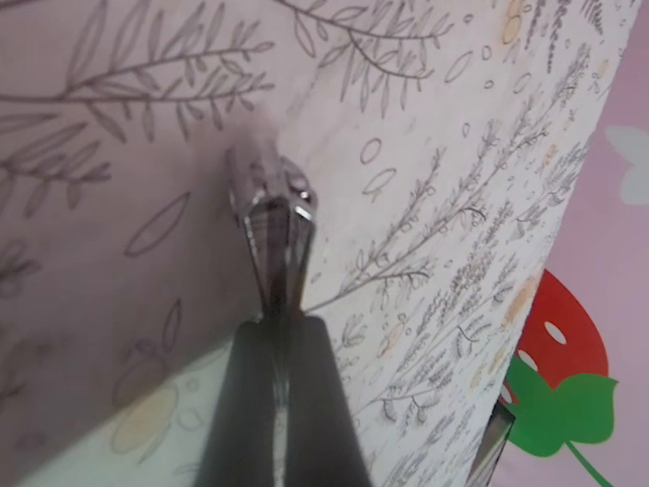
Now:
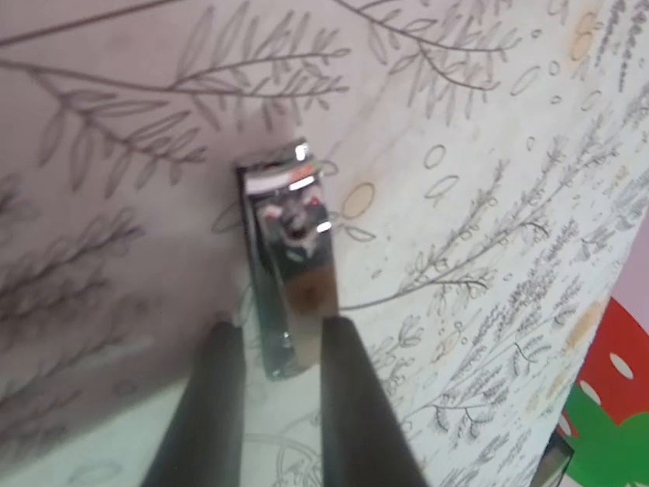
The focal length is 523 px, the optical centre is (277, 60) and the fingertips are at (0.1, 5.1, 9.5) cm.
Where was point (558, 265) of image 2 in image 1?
[495, 246]
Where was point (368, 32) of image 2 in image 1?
[293, 22]
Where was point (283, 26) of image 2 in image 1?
[194, 20]
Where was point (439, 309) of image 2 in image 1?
[382, 304]
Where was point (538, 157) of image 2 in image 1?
[474, 143]
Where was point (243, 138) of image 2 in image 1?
[155, 148]
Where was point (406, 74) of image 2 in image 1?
[336, 67]
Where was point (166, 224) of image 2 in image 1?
[66, 254]
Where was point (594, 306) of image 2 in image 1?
[529, 281]
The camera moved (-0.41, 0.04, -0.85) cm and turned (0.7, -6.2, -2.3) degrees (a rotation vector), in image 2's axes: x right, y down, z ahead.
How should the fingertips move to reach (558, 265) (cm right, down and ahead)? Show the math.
In image 1: (495, 246)
Lens distortion: small
Without the rotation = (495, 246) rotated by (-0.7, 6.2, 2.3) degrees = (558, 274)
Parallax in y = 274 − 265 = 9 px, too small to triangulate
Estimated depth ≈ 20.2 cm
Right of the camera ≈ 10.9 cm
Down from the camera ≈ 7.4 cm
From the fingertips = (right, down, depth) − fingertips = (10.9, 7.4, 20.2) − (0.1, 5.1, 9.5) = (10.8, 2.3, 10.7) cm
Between the fingers? no
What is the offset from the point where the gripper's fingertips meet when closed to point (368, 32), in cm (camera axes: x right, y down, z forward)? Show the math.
In image 1: (293, 22)
Lens distortion: small
Without the rotation = (293, 22) rotated by (-0.7, 6.2, 2.3) degrees = (351, 30)
Parallax in x = 351 − 368 = -17 px
Pixels from centre = 351 − 277 = 74 px
Depth = (focal length × move right − pixels from centre × move ahead) / parallax = (523 × (-0.41) − 74 × (-0.85)) / (-17) = (-214.43 − (-62.9)) / (-17) = -151.53 / (-17) = 8.9 cm
Right of the camera = (x − centre x) × depth / focal length = (368 − 277) × 8.9 / 523 = 1.5 cm
Down from the camera = (y − centre y) × depth / focal length = (32 − 60) × 8.9 / 523 = -0.5 cm
From the fingertips = (right, down, depth) − fingertips = (1.5, -0.5, 8.9) − (0.1, 5.1, 9.5) = (1.4, -5.6, -0.6) cm
Between the fingers? no
